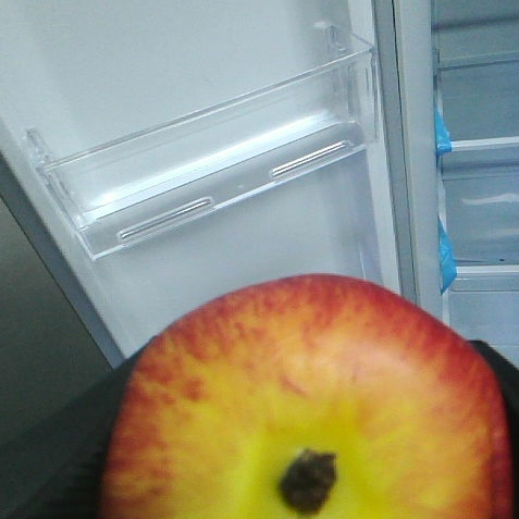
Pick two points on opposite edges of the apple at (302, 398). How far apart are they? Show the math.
True span ≈ 6.1 cm
Opposite edges: (124, 398), (501, 398)
Apparent span = 501 - 124 = 377 px
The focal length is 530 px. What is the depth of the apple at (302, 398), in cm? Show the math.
Distance from the camera = focal length × true span / apparent span = 530 × 6.1 / 377 = 8.6 cm
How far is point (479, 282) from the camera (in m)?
1.268
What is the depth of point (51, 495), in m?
0.066
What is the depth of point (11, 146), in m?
0.378
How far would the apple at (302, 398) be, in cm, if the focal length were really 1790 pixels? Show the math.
Distance from the camera = focal length × true span / apparent span = 1790 × 6.1 / 377 = 29.0 cm
